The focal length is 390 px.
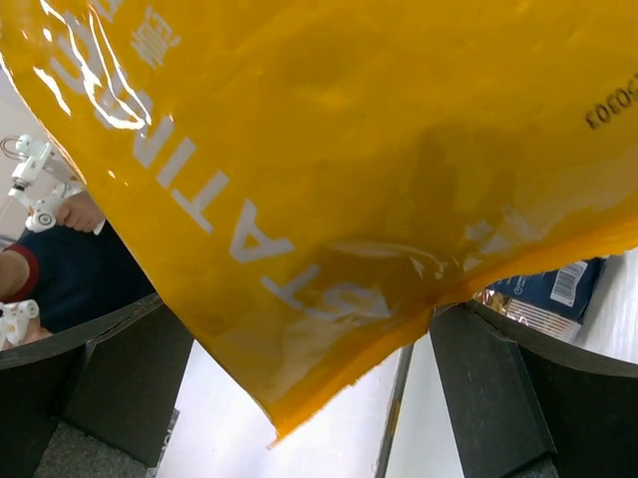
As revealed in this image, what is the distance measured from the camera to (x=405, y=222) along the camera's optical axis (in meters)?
0.09

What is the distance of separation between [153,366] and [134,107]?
70 millimetres

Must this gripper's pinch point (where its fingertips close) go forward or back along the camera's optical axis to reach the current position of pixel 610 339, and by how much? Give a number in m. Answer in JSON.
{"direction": "forward", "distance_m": 0.186}

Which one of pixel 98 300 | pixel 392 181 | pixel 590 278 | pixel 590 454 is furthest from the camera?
pixel 98 300

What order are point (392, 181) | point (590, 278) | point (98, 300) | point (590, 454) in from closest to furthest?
point (590, 454) → point (392, 181) → point (590, 278) → point (98, 300)

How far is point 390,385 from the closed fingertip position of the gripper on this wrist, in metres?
0.37

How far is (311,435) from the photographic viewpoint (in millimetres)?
520

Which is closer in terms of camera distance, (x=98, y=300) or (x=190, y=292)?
(x=190, y=292)

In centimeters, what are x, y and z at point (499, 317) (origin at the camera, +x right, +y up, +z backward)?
(4.5, -2.1, -10.2)

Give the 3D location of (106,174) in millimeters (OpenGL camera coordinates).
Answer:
(-53, 15, -93)

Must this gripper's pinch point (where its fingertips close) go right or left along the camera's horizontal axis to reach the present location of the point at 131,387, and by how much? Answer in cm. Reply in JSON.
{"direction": "left", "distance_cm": 4.4}

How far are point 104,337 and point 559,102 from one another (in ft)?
0.35

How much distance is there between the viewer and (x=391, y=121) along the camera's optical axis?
0.08 m

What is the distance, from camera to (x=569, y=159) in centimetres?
7.8

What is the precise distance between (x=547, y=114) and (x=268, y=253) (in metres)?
0.07

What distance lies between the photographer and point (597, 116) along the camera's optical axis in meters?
0.07

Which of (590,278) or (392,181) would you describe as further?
(590,278)

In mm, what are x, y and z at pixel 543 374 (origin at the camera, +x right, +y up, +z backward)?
(38, -25, -69)

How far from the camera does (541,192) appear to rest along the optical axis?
81 mm

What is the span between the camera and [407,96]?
3.15 inches

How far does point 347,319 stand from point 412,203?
0.03m

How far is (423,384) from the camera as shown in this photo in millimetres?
442

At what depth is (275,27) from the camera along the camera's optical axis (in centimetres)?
8.1

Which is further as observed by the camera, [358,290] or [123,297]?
[123,297]

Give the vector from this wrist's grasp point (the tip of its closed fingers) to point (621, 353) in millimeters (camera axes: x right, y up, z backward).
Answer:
(253, -79, -176)

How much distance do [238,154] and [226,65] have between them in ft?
0.06

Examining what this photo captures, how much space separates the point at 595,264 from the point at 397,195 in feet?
1.10
